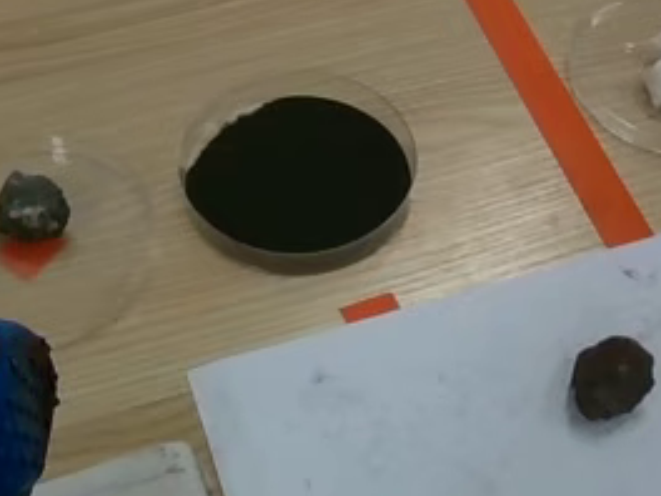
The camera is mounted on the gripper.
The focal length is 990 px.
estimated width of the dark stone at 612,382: 0.026 meters
